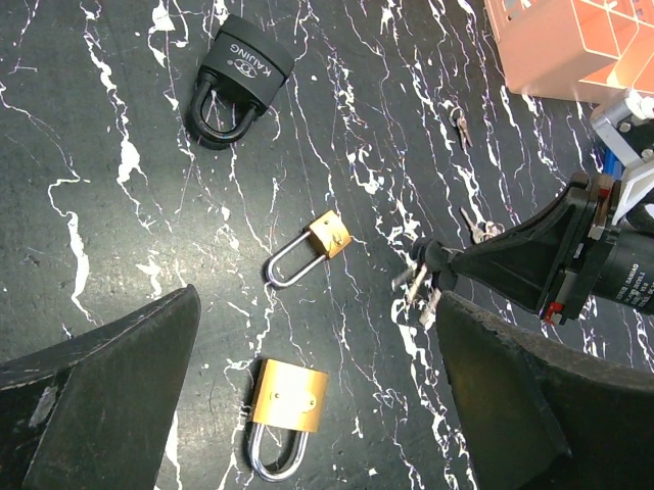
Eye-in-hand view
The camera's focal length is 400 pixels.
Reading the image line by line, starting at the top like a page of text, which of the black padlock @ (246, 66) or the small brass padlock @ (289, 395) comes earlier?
The black padlock.
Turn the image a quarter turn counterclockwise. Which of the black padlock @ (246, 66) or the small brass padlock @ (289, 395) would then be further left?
The black padlock.
